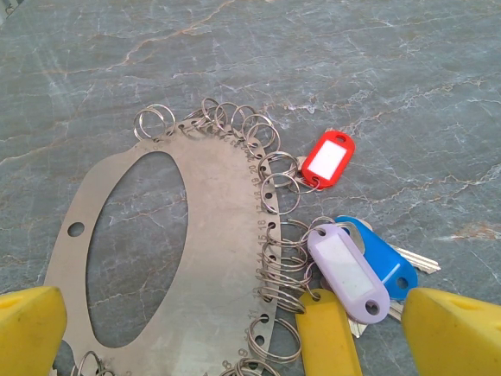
1. Judging by depth from the camera, is the yellow tag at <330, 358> farther or closer than the red-tagged key at <326, 163>?
closer
2. is the red-tagged key at <326, 163> more than 2 in across
True or false?
False
3. In image coordinates, must the blue-tagged key at <397, 274> move up or down to reach the yellow tag?
down
4. Which horizontal direction must the yellow tag itself travel to be centred in the picture?
left
